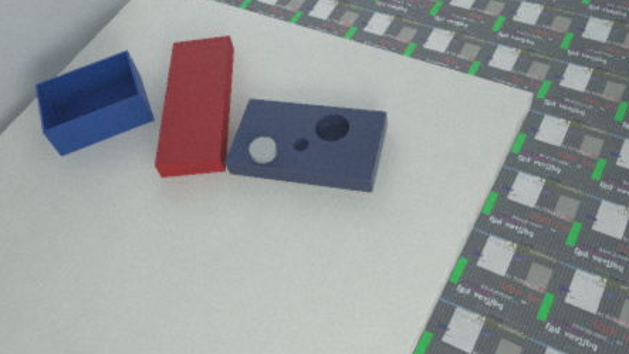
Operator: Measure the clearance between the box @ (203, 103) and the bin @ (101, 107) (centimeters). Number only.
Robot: 2.4
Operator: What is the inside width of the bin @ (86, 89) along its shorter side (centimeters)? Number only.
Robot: 9.7
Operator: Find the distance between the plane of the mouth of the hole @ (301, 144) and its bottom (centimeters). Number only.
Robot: 0.9
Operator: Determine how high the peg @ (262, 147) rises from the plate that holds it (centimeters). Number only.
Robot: 1.1
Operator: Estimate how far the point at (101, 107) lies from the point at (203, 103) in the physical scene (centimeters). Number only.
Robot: 18.1
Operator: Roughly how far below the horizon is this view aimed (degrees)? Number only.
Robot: 55
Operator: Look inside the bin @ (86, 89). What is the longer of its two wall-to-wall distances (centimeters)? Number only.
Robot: 14.0
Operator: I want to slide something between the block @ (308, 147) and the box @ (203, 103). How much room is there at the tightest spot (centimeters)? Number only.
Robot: 0.7
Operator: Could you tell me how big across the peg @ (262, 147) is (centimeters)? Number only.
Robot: 3.6
